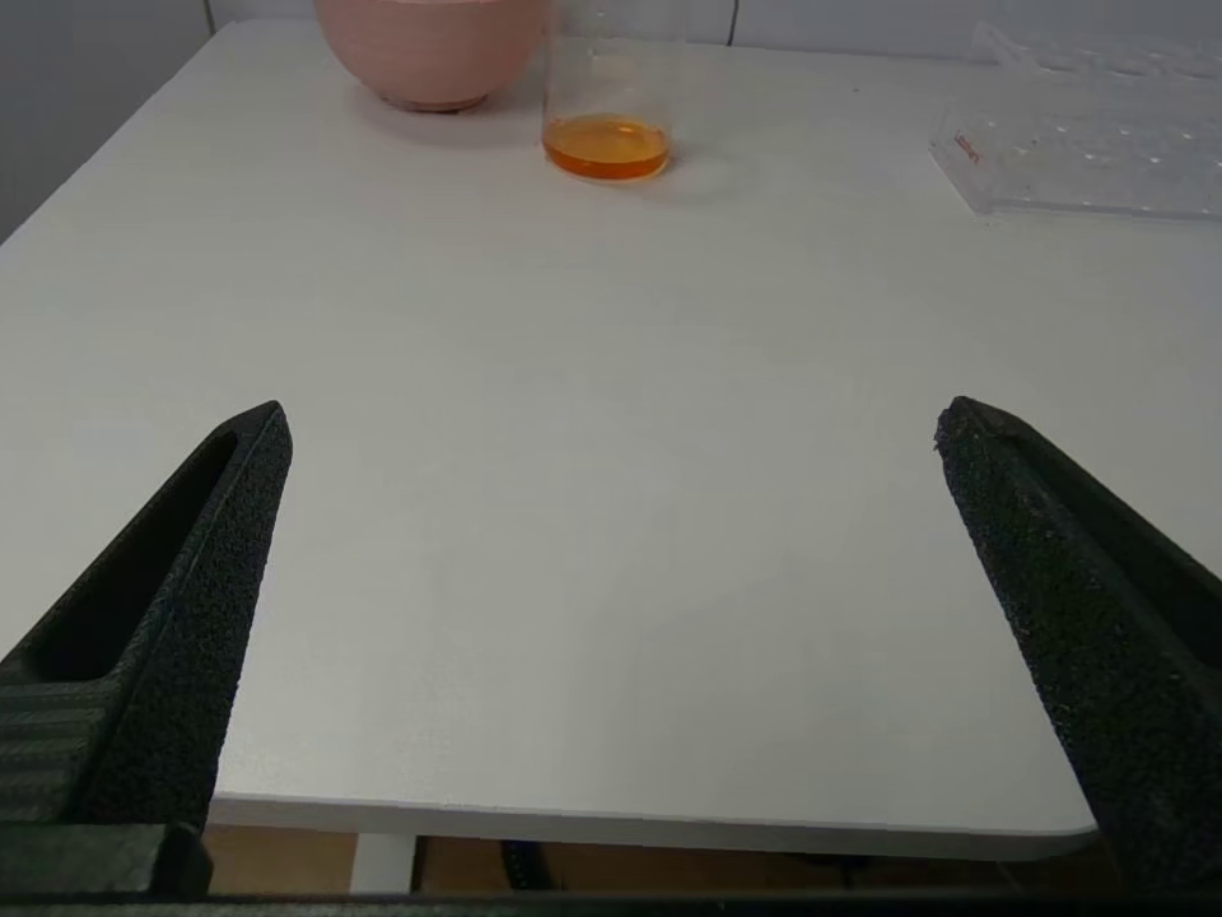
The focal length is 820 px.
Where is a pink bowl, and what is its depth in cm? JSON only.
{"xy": [434, 52], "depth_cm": 45.7}
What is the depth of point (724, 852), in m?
0.225
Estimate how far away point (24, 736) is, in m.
0.068
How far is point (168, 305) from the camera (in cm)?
35.7
